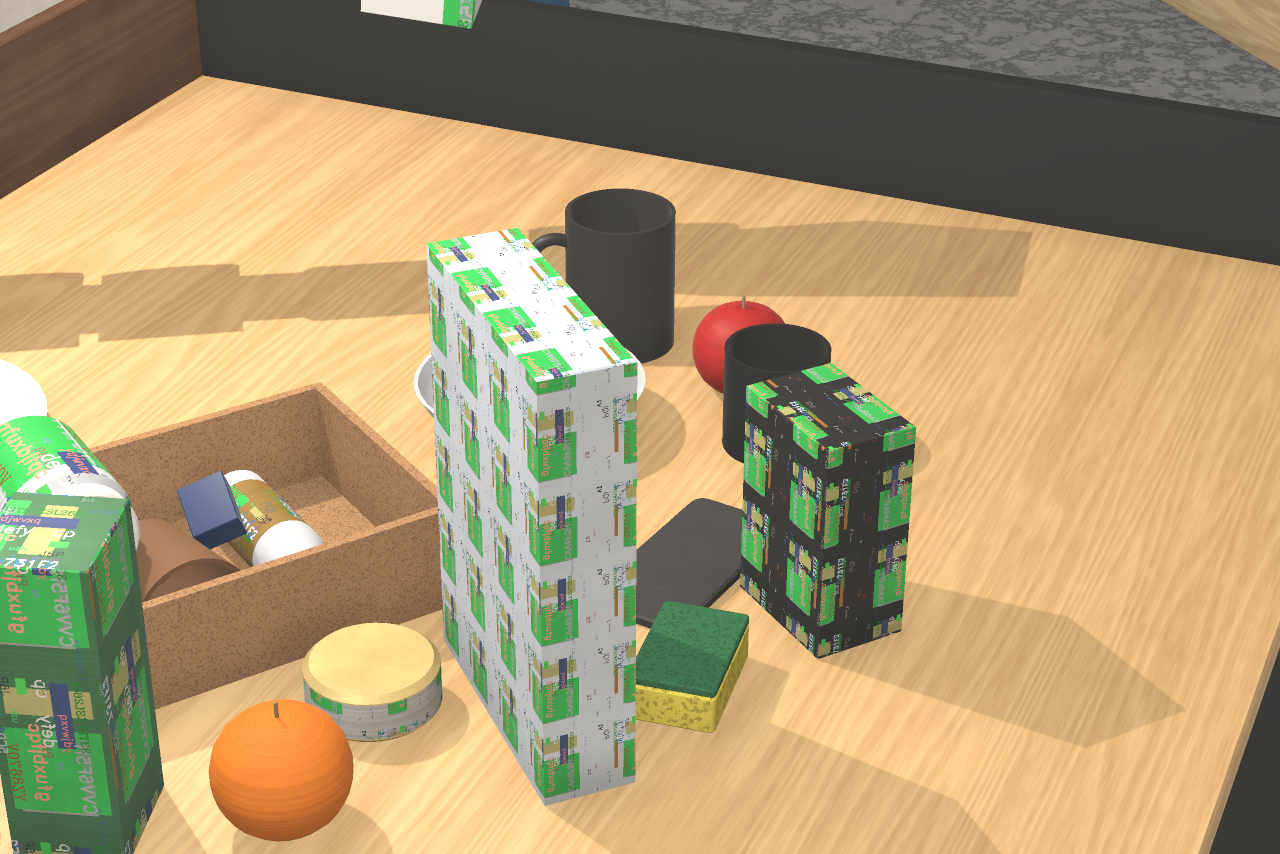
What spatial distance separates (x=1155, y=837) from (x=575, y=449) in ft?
1.349

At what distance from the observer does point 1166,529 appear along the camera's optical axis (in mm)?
1647

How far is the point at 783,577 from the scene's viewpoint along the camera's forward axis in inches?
59.96

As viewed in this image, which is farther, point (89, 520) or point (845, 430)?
point (845, 430)

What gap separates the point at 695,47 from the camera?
214.5cm

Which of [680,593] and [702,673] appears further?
[680,593]

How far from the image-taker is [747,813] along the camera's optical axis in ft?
4.512

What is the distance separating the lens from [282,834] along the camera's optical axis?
1.324 meters

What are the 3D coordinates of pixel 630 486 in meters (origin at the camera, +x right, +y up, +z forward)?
(-0.005, -0.033, 1.295)

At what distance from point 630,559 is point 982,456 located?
491 mm

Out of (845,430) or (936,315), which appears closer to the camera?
(845,430)

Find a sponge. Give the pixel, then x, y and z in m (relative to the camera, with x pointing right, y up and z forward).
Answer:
(690, 665), at (0.031, -0.147, 1.446)

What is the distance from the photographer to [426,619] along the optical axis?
1547mm

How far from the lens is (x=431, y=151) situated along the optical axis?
222.1 centimetres

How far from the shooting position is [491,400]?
1.322 metres

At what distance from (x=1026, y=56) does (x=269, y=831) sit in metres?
3.752

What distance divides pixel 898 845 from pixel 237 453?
56.9 centimetres

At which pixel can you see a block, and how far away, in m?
(211, 511), 1.532 m

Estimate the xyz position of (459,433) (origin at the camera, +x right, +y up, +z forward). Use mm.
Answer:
(-107, -4, 1396)
